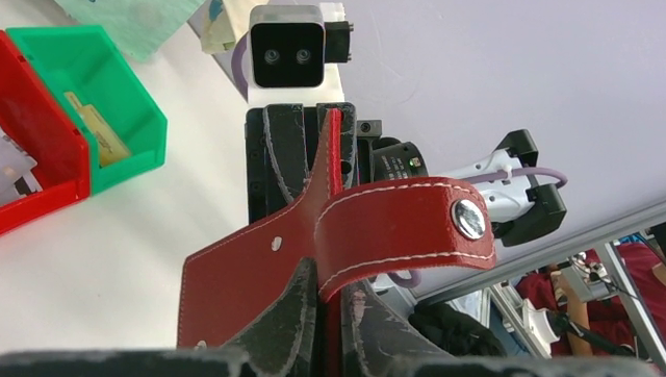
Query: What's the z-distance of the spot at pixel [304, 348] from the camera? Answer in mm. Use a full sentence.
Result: In camera coordinates, the spot at pixel [304, 348] has a depth of 77 mm.
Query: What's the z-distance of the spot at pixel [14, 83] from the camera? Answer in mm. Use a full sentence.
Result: In camera coordinates, the spot at pixel [14, 83] has a depth of 457 mm.
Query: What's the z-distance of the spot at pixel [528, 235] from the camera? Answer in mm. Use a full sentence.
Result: In camera coordinates, the spot at pixel [528, 235] has a depth of 467 mm.
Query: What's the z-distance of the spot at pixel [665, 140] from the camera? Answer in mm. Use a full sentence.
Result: In camera coordinates, the spot at pixel [665, 140] has a depth of 736 mm.
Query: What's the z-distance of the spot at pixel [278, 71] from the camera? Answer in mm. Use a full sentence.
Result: In camera coordinates, the spot at pixel [278, 71] has a depth of 264 mm.
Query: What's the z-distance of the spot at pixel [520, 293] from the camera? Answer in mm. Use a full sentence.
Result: In camera coordinates, the spot at pixel [520, 293] has a depth of 1660 mm.
